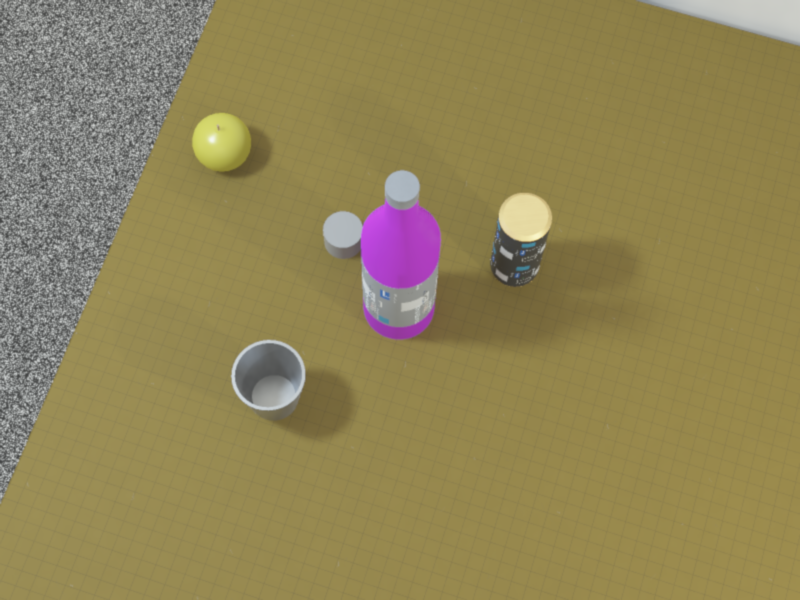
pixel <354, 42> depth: 1.63 m
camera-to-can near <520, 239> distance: 1.40 m
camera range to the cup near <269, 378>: 1.48 m
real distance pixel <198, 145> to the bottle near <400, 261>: 0.33 m
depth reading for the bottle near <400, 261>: 1.32 m
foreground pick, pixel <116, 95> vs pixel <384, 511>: Pixel <384, 511>
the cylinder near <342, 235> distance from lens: 1.51 m
